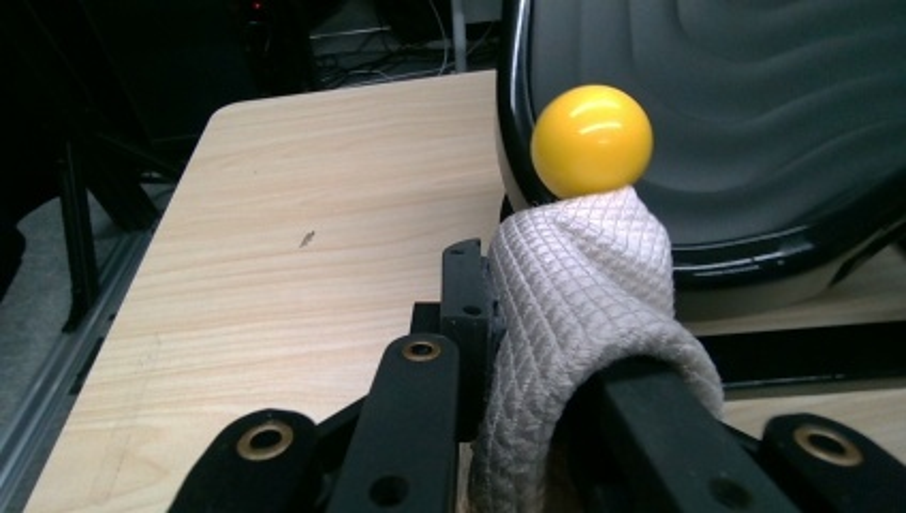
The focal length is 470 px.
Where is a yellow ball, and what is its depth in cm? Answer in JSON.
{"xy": [592, 140], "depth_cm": 11.9}
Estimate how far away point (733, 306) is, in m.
0.145
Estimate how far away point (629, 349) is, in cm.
6.8
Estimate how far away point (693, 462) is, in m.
0.052
